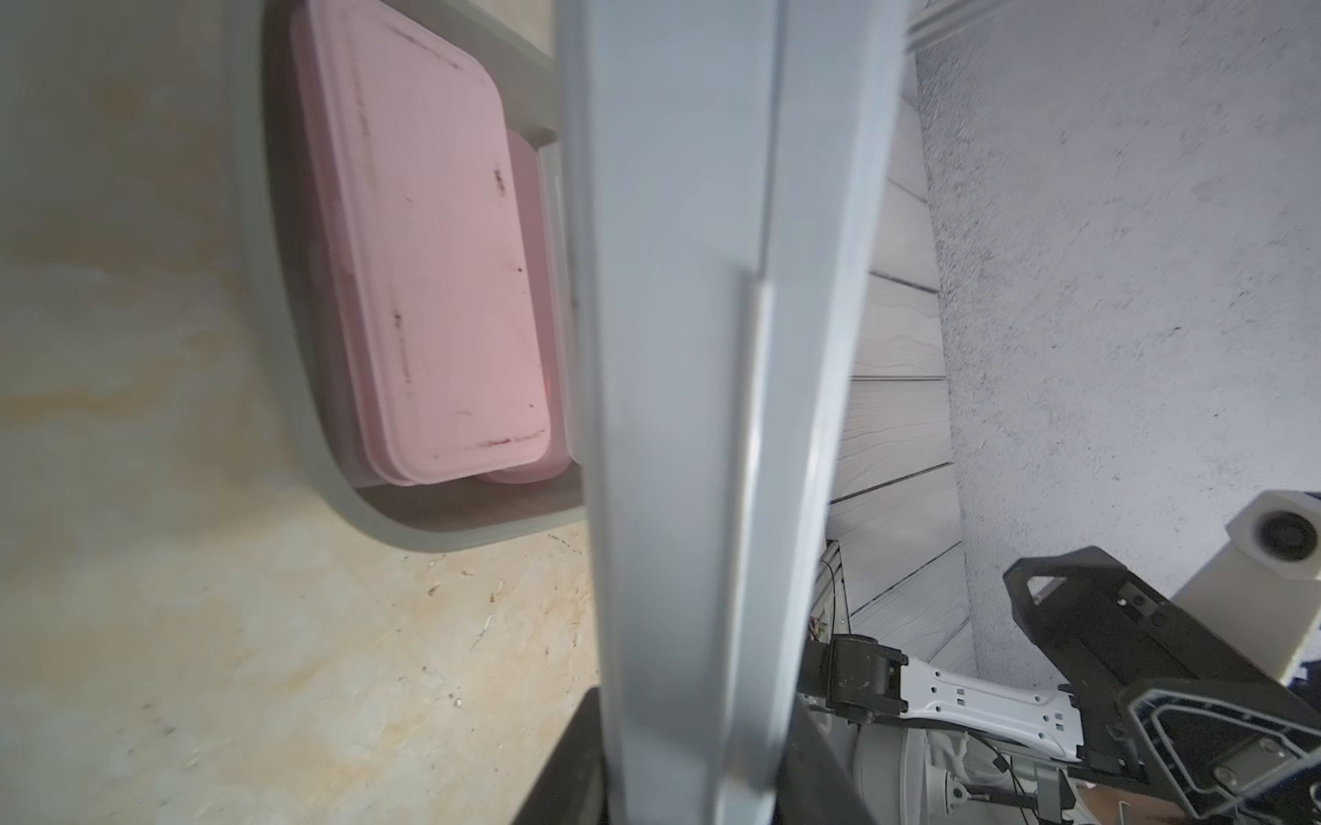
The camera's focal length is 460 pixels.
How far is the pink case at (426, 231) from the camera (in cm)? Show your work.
Actual span ≈ 9.5 cm
Edge pixels: (328, 249), (518, 216)
Apparent span = sqrt((518 - 328)^2 + (249 - 216)^2) = 193 px
Depth = focal length * actual span / apparent span = 460 * 9.5 / 193 = 22.6 cm
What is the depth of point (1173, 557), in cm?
63.1
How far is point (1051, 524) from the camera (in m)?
0.711
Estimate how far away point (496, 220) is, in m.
0.251
